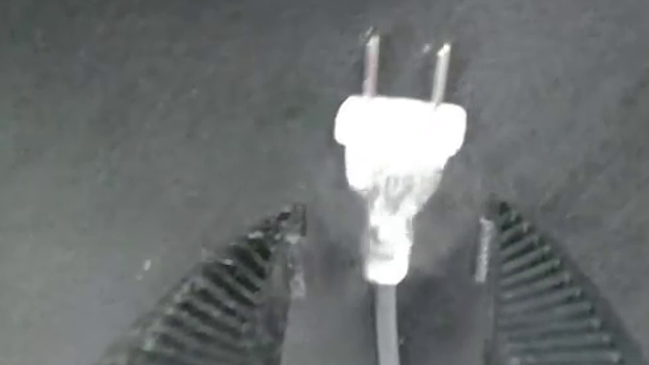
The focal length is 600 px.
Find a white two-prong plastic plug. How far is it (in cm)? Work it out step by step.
Pixel: (400, 141)
Edges: (335, 132), (442, 176)
Span in pixels = √((442 − 335)² + (176 − 132)²) = 116 px
True span ≈ 2.6 cm
Distance = focal length × true span ÷ span in pixels = 600 × 2.6 ÷ 116 = 13.4 cm
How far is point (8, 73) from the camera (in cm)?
12.0
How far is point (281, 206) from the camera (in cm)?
13.4
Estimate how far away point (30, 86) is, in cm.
12.1
